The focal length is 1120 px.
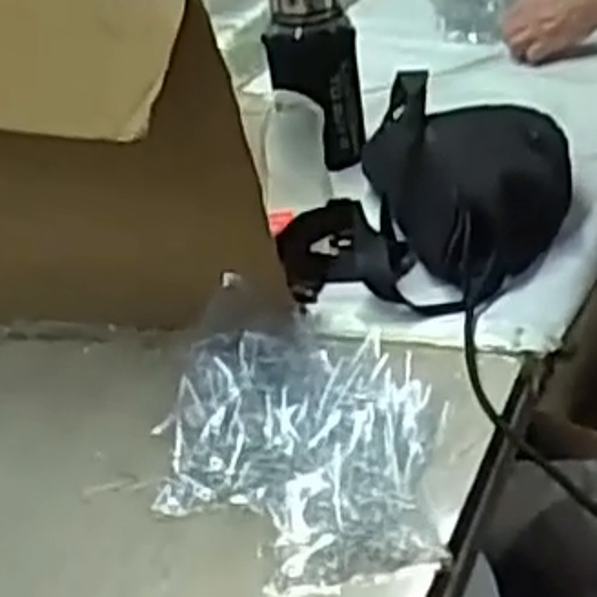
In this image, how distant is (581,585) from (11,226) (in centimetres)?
50.9

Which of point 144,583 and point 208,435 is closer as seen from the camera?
point 144,583

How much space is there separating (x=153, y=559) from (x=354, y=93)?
1.901 feet

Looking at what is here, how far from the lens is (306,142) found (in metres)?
0.963

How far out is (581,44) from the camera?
1.352 meters

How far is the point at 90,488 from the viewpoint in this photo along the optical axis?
26.95 inches

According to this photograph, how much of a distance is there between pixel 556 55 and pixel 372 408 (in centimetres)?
81.1

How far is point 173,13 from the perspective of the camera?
2.119 feet

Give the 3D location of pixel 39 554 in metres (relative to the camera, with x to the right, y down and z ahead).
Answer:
(-0.146, 0.145, 0.649)

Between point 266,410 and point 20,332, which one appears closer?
point 266,410

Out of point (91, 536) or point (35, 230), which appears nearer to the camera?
point (91, 536)

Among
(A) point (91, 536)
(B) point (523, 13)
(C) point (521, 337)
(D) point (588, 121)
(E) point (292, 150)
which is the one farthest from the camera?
(B) point (523, 13)

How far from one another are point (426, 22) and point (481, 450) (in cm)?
99.9

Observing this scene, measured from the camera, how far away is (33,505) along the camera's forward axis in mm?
689

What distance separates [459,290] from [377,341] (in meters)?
0.088

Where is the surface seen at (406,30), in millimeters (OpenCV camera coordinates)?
(148, -366, 1518)

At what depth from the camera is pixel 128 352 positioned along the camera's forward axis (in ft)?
2.732

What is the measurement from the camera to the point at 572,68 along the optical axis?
4.300 feet

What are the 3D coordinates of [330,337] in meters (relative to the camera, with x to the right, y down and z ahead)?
(0.023, 0.027, 0.787)

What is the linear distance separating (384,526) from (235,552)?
83 millimetres

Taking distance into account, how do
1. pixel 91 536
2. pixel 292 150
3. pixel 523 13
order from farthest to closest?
pixel 523 13 → pixel 292 150 → pixel 91 536

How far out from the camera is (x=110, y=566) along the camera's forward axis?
0.622 meters

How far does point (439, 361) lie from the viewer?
2.412 feet
